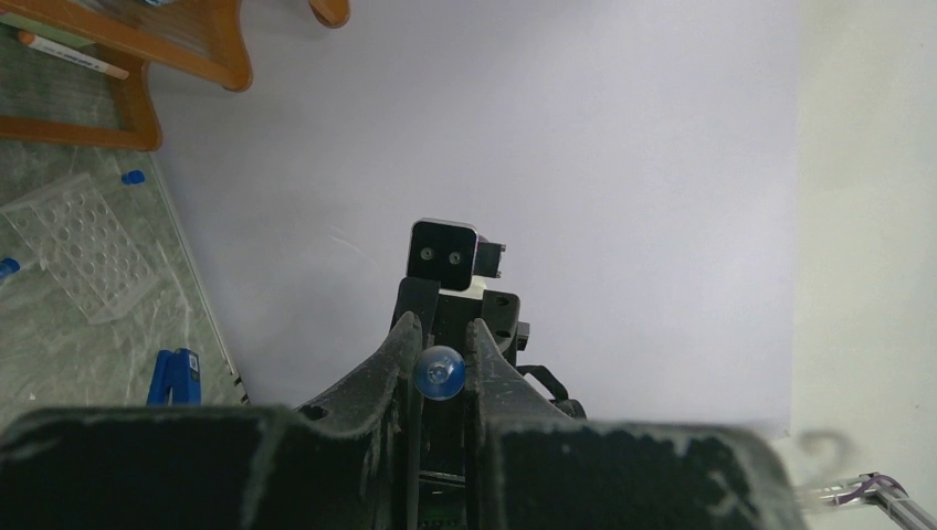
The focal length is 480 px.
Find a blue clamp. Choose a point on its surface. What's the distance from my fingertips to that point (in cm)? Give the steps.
Where the fingertips would meet: pixel (447, 324), depth: about 14.9 cm
Blue clamp: pixel (177, 375), depth: about 54.4 cm
Ahead = object depth - fingertip depth = 54.4 - 14.9 = 39.5 cm
Right of the fingertips: about -32.8 cm
Down from the fingertips: about 10.7 cm
Straight-line distance = sqrt(ahead^2 + right^2 + down^2) = sqrt(39.5^2 + (-32.8)^2 + 10.7^2) = 52.4 cm
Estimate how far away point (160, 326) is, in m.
0.57
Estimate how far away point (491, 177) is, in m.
0.66
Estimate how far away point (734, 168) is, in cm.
66.9
